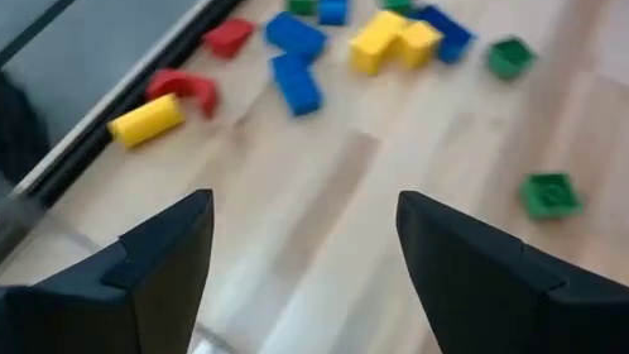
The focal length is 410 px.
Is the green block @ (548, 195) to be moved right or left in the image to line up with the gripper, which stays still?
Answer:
left
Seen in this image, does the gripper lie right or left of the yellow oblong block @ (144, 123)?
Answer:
right
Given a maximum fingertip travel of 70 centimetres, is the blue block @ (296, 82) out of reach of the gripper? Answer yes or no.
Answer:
no
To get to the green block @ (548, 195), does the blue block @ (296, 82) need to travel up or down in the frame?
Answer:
down
